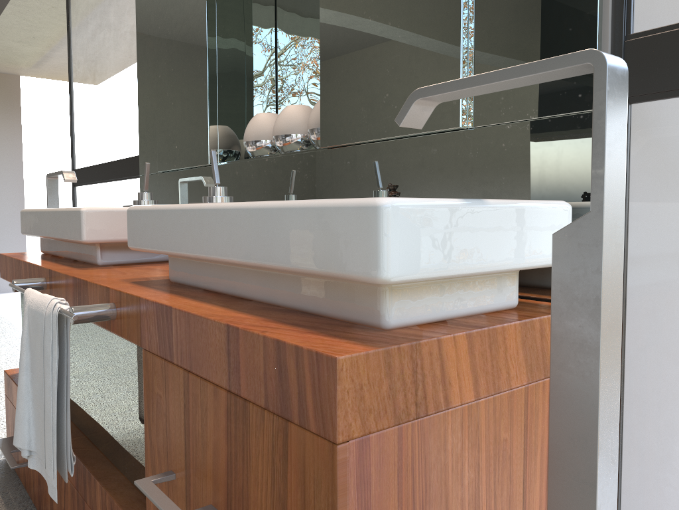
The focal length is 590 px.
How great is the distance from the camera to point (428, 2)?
3.39 feet

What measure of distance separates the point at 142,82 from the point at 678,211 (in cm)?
427

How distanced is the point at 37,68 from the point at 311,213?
250 inches

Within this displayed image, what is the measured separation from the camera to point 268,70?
1831 millimetres

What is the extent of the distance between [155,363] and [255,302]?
0.19 meters

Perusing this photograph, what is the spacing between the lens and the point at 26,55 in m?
5.49

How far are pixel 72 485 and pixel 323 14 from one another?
3.90 feet

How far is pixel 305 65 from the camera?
1.73 m

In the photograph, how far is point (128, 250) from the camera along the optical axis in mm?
1555

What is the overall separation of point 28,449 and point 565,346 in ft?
3.59

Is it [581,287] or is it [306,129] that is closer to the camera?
[581,287]

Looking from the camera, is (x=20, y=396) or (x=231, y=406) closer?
(x=231, y=406)

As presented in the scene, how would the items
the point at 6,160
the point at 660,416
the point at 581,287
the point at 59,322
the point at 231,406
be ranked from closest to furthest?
1. the point at 581,287
2. the point at 231,406
3. the point at 59,322
4. the point at 660,416
5. the point at 6,160

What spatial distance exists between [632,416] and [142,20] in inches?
169

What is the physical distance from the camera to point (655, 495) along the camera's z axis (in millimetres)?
4219

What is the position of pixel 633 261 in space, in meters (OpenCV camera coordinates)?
(2.27, 0.10, 4.54)

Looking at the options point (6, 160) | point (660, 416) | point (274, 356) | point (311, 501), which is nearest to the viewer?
point (311, 501)

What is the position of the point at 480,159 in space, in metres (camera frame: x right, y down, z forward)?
(0.23, -0.15, 0.98)

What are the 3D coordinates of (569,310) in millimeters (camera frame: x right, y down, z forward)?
(219, 58, 560)

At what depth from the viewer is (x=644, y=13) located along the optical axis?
4.51m

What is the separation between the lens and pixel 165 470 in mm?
890

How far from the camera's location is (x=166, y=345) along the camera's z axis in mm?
866

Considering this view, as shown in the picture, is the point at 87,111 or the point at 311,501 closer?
the point at 311,501
